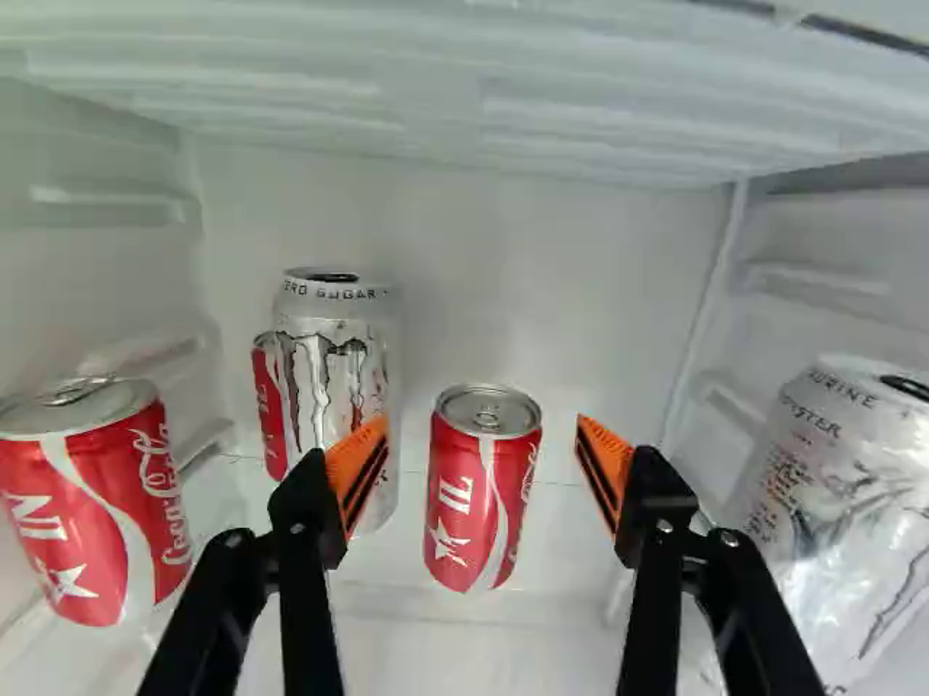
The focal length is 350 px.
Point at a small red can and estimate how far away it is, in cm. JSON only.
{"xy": [485, 502], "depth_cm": 16.3}
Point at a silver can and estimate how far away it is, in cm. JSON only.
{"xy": [842, 508], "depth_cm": 10.6}
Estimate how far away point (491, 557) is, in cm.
17.5
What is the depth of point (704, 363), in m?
0.26
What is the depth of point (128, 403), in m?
0.14
